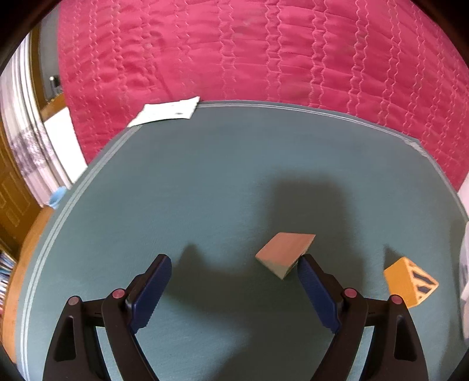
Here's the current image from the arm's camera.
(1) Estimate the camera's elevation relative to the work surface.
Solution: It's 13.0 cm up.
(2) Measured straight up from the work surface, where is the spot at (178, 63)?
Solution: Its height is 10.7 cm.
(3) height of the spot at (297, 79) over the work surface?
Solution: It's 6.1 cm up.
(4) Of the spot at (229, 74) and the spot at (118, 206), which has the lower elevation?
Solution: The spot at (118, 206) is lower.
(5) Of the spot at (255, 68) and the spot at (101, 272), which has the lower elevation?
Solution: It's the spot at (101, 272).
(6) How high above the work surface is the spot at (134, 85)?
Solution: Its height is 7.6 cm.
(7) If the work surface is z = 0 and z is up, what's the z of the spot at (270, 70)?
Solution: It's 7.6 cm up.
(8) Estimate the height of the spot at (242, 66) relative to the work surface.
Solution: Its height is 8.3 cm.
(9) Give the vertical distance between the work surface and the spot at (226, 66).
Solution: It's 8.4 cm up.
